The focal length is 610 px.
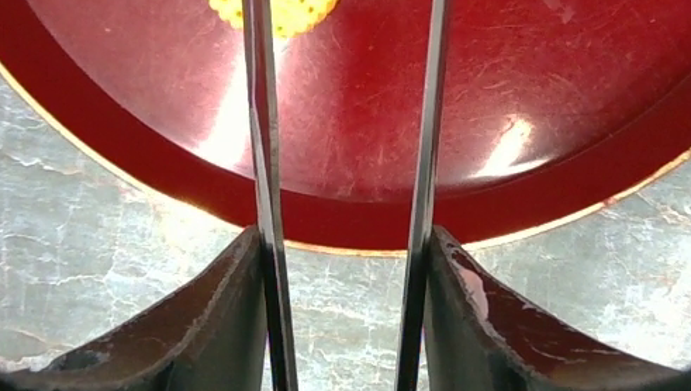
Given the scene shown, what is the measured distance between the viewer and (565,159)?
0.707 ft

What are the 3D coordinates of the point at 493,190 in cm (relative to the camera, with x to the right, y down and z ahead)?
(5.3, -0.2, 21.9)

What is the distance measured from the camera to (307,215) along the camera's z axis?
0.219 m

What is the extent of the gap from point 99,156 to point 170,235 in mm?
51

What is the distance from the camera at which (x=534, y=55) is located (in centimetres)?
20.6

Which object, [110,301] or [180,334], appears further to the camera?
[110,301]

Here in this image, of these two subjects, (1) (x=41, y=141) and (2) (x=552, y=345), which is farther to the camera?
(1) (x=41, y=141)

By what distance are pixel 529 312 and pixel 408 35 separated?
5.28 inches

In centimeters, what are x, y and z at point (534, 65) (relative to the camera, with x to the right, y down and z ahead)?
(6.5, -4.5, 20.7)

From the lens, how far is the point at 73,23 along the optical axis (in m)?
0.209

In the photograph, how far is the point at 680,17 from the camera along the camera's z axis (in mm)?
199

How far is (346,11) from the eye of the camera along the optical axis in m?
0.204

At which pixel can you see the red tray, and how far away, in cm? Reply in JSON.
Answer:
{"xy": [648, 148], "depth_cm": 20.0}

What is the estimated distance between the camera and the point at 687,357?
0.251m

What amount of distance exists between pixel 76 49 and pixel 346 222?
11.3 centimetres

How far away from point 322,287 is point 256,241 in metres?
0.121

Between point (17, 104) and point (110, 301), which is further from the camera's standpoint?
point (110, 301)

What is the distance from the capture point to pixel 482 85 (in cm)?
21.0
